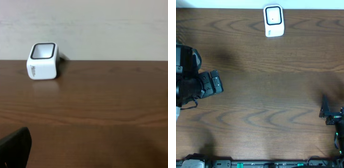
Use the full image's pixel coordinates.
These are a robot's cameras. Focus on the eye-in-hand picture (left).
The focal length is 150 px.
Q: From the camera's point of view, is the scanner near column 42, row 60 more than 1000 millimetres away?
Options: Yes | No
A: No
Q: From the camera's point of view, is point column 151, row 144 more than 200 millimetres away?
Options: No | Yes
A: Yes
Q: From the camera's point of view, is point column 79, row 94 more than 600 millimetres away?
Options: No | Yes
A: No
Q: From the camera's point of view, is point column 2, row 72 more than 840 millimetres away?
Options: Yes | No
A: No
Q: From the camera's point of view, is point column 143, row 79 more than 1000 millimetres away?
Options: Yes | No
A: No
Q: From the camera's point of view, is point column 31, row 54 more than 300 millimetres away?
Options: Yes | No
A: Yes
